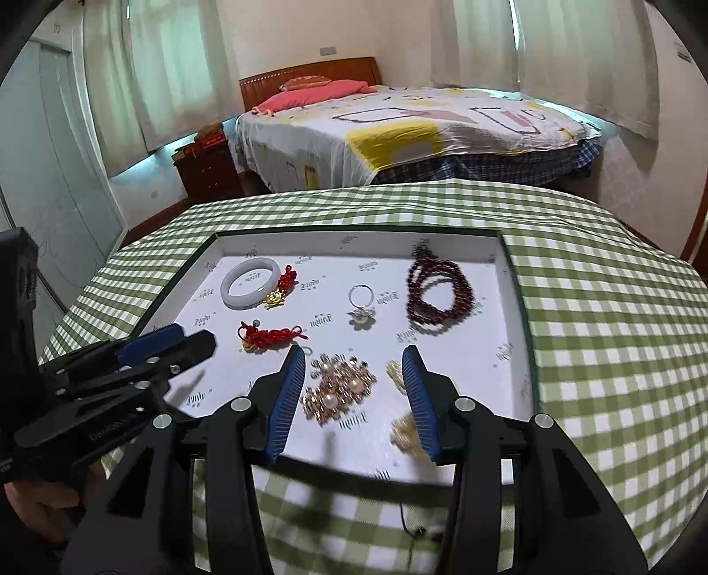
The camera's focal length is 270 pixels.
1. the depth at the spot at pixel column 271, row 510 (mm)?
The depth is 117 millimetres.
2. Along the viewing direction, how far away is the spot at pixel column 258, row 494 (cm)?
I'd say 12.6 centimetres.
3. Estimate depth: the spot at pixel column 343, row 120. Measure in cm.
Depth: 61.1 centimetres.
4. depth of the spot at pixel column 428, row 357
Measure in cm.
Roughly 18.6 centimetres.
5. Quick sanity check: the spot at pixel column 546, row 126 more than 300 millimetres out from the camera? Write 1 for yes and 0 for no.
1
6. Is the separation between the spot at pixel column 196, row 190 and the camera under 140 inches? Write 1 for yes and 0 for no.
1
